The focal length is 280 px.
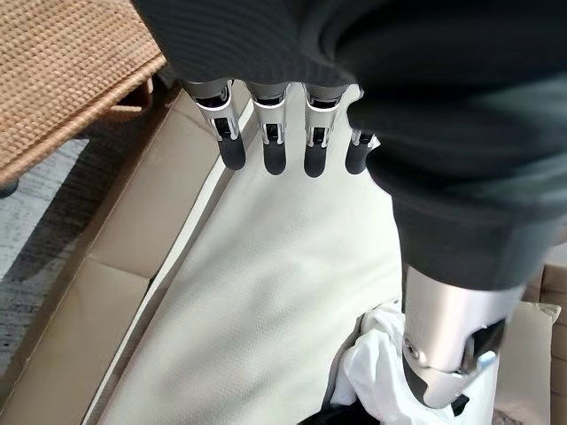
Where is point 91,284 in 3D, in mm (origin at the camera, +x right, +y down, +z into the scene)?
(-254, 68, 359)

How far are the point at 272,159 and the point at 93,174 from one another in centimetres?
51.2

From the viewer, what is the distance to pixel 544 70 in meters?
0.042

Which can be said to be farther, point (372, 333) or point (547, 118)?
point (372, 333)

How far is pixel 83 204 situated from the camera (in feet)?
1.734

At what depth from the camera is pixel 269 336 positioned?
0.333 m

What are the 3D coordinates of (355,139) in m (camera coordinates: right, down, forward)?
(0.033, -0.048, 0.149)

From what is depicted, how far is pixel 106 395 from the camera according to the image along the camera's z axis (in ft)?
1.161

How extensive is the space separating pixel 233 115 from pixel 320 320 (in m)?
0.285

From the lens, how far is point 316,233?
366 millimetres

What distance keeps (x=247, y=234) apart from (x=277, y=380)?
17.8 centimetres

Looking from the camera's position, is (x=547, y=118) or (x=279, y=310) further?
(x=279, y=310)

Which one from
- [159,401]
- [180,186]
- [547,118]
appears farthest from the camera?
[180,186]

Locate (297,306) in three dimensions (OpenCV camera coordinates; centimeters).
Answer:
(0.6, 9.4, 34.7)

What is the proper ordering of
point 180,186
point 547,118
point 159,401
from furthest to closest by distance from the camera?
point 180,186, point 159,401, point 547,118

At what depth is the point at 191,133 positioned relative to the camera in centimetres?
42.7

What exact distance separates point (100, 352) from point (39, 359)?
63 mm

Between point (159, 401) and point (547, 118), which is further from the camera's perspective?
point (159, 401)

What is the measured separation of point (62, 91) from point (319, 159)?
0.423 meters

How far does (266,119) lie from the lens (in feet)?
0.509

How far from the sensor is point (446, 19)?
4.3 cm

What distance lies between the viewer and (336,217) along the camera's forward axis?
1.236ft

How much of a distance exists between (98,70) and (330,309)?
0.473 m
